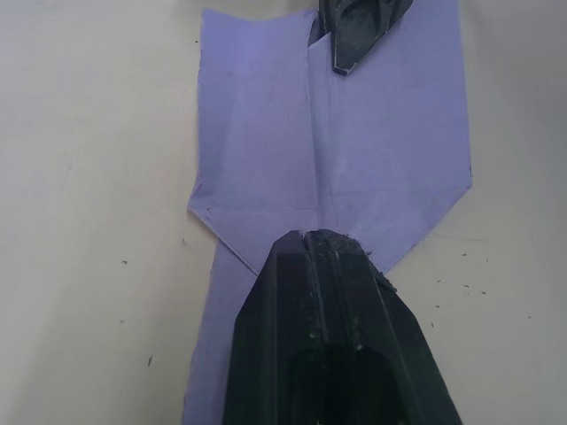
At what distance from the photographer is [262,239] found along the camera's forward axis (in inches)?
3.77

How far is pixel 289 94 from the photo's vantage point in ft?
0.377

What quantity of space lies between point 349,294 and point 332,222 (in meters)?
0.039

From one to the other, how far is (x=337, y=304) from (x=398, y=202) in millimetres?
51

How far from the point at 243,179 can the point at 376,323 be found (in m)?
0.060

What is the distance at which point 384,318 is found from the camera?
0.061 m

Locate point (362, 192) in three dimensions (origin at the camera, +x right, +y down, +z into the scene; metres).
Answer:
(0.023, -0.006, 0.103)

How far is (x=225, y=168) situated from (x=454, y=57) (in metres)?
0.092

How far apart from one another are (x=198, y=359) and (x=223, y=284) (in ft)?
0.061

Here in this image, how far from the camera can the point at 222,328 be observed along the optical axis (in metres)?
0.084

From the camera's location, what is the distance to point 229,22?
0.130 metres

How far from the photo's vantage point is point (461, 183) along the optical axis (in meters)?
0.106

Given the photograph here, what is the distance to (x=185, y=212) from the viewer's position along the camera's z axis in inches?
4.08

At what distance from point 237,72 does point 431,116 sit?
67 mm

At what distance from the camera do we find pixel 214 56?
0.403 ft

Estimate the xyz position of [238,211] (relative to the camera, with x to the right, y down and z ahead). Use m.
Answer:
(-0.013, 0.000, 0.100)

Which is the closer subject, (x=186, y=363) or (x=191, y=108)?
(x=186, y=363)

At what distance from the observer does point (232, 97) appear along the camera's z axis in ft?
0.379

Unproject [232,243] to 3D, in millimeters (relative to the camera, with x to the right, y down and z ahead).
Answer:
(-14, 8, 94)
